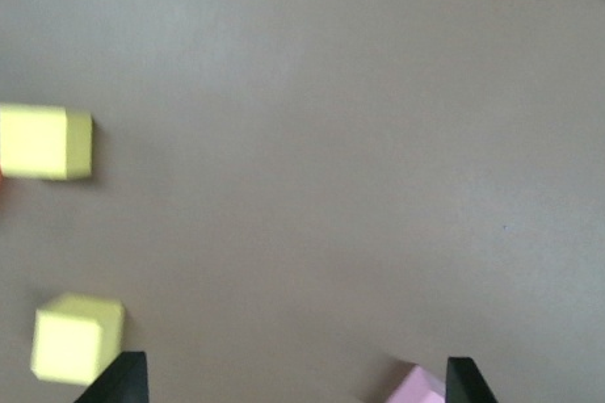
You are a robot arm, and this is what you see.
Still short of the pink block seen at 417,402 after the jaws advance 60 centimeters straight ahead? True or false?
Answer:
false
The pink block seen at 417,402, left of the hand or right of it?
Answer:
right
